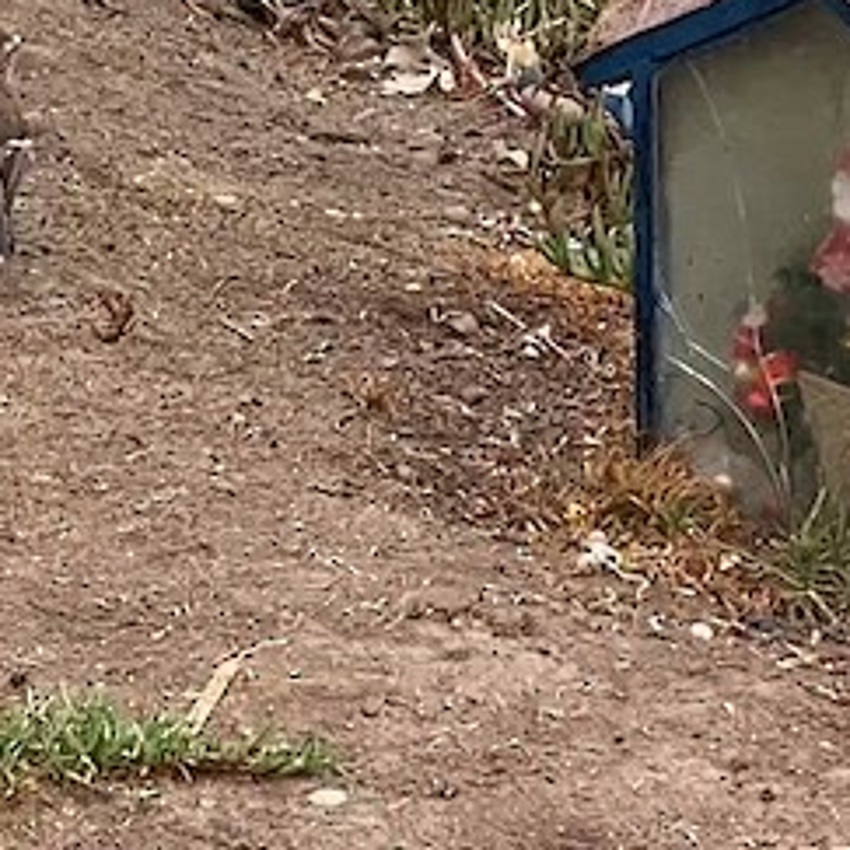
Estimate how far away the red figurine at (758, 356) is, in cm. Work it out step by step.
Edges: (755, 300), (763, 418)
Actual size ≈ 19.4 cm
Size in the image = √((763 - 755)² + (418 - 300)²) = 118 px
Focal length ≈ 3370 px
Depth = focal length · actual size / size in the image = 3370 · 19.4 / 118 = 554.1 cm
